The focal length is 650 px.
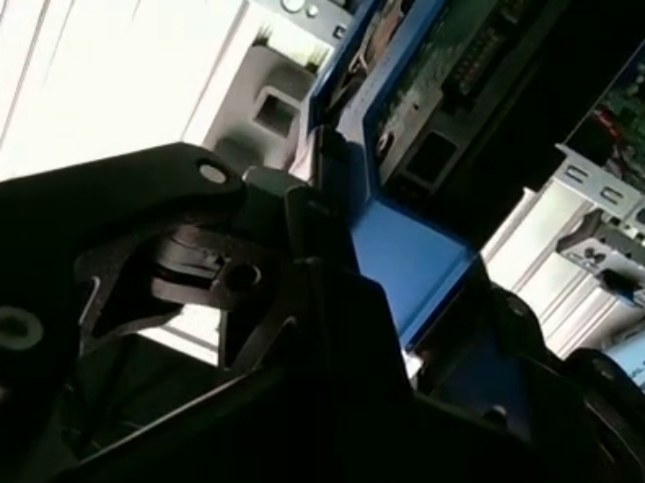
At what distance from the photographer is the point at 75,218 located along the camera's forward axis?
86 mm

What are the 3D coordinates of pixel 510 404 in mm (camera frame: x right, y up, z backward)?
(30, -26, -100)

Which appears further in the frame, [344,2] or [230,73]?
[230,73]

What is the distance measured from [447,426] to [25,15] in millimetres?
454

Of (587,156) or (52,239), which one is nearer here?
(52,239)

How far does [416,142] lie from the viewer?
13.0 cm

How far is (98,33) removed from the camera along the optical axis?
1.451ft

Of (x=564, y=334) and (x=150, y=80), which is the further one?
(x=564, y=334)

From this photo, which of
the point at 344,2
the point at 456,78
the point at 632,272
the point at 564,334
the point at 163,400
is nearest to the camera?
the point at 456,78

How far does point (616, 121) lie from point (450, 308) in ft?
1.22

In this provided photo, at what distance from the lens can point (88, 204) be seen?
90 millimetres

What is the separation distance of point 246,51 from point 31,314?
1.303 feet

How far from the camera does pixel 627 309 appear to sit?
0.54m

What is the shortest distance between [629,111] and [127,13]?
351 mm

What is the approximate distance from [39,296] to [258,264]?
0.04m

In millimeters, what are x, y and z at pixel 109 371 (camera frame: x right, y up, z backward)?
(-470, -289, -1435)

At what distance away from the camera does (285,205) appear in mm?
120

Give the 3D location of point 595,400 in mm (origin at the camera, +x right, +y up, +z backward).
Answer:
(50, -29, -115)

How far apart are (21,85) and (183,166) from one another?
416 millimetres

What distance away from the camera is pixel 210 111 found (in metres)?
0.47

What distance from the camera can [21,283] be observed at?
0.07 metres

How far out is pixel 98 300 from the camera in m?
0.10

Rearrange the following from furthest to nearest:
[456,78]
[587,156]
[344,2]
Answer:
[587,156]
[344,2]
[456,78]
